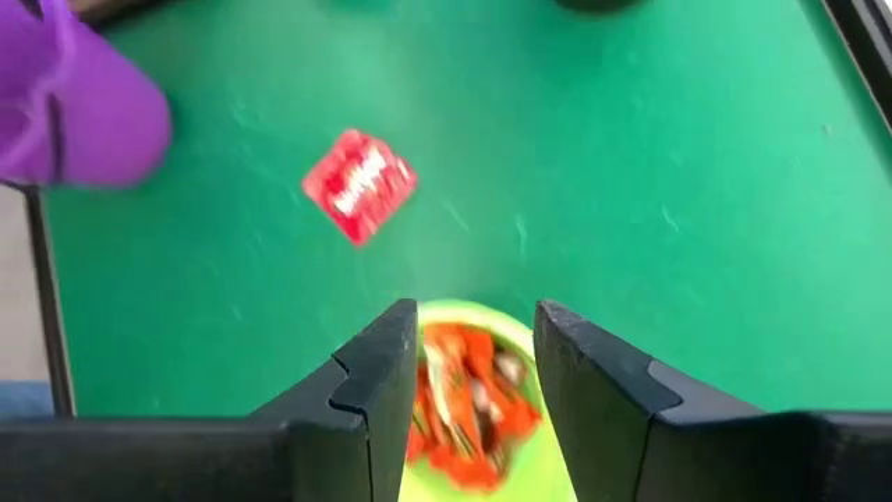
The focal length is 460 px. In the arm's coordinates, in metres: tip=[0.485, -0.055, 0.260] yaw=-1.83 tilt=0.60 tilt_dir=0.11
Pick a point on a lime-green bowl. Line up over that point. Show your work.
Lime-green bowl: at (537, 481)
Where the gripper would land: (534, 336)
Gap right in the picture: about 0.002 m
Gap up in the picture: about -0.090 m
Picture right, in the arm's axes = (cos(yaw), sin(yaw)) = (cos(-1.83), sin(-1.83)) = (-0.256, -0.967)
Picture up, in the arm's axes = (-sin(yaw), cos(yaw)) = (0.967, -0.256)
Move = gap right * picture right + gap up * picture up = 0.002 * (-0.256, -0.967) + (-0.090) * (0.967, -0.256) = (-0.088, 0.021) m
Goal = tip + move = (0.485, -0.055) + (-0.088, 0.021) = (0.397, -0.034) m
Distance to move = sqrt((-0.088)^2 + 0.021^2) = 0.090 m
Lined up before the move (within 0.02 m)? 0.090 >= 0.02, so no
